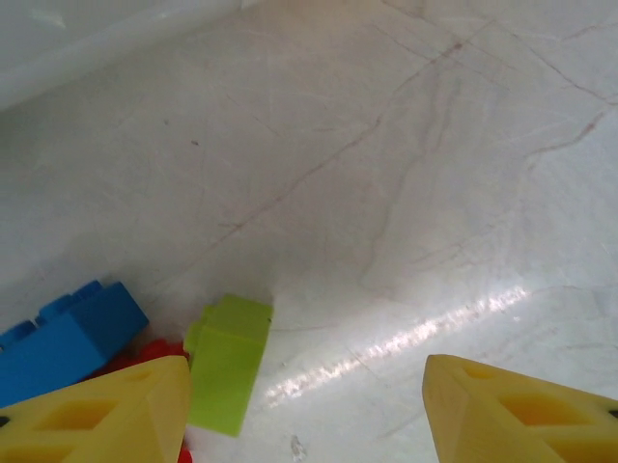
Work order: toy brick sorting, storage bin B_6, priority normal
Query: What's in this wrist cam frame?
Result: Yellow gripper fingers over a pale marbled surface, with blue, lime green and red toy bricks at the lower left and a white object at the top left.
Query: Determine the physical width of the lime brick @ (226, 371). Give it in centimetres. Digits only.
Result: 2.2
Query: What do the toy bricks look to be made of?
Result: Plastic
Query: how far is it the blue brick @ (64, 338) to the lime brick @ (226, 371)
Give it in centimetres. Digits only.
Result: 4.8
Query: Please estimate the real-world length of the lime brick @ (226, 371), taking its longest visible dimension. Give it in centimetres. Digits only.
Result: 4.3
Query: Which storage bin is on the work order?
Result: B_6
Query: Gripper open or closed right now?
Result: Open
